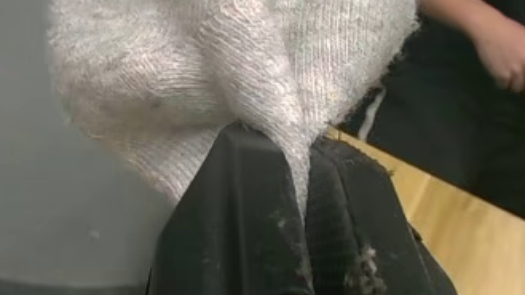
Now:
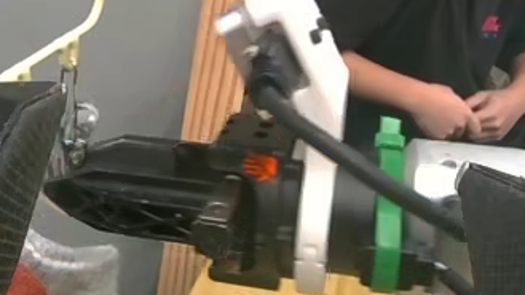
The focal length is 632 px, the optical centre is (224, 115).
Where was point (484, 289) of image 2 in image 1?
on the gripper
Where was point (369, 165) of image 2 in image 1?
moved
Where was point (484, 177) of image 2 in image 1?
on the gripper
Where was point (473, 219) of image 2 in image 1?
on the gripper
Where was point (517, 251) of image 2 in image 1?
on the gripper
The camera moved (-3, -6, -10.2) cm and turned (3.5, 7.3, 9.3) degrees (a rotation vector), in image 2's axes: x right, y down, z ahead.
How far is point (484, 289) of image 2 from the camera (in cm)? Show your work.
Match in image 1: it moves with the camera, so can't triangulate
Depth ≈ 9.5 cm
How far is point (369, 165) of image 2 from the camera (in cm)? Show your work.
Match in image 1: it moved, so can't triangulate
Depth ≈ 18.7 cm
